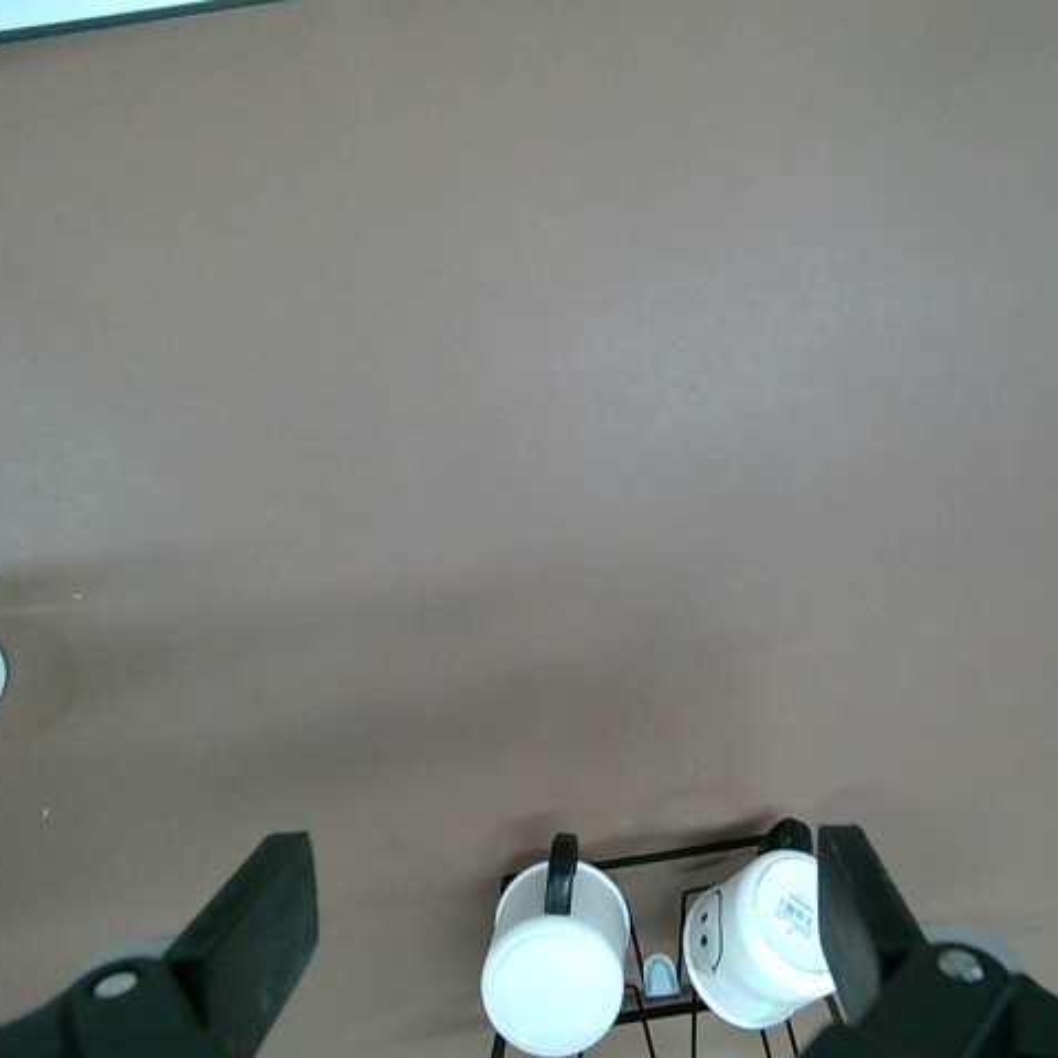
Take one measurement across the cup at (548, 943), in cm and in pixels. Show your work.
Actual size ≈ 8.2 cm
Opposite edges: (494, 932), (623, 960)
Size in the image = √((623 − 494)² + (960 − 932)²) = 132 px
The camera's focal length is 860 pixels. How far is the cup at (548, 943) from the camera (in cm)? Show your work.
Depth = focal length × actual size / size in the image = 860 × 8.2 / 132 = 53.4 cm
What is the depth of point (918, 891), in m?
0.672
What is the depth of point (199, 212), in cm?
61.1
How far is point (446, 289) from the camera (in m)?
0.620
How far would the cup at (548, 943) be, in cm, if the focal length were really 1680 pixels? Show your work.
Depth = focal length × actual size / size in the image = 1680 × 8.2 / 132 = 104.4 cm
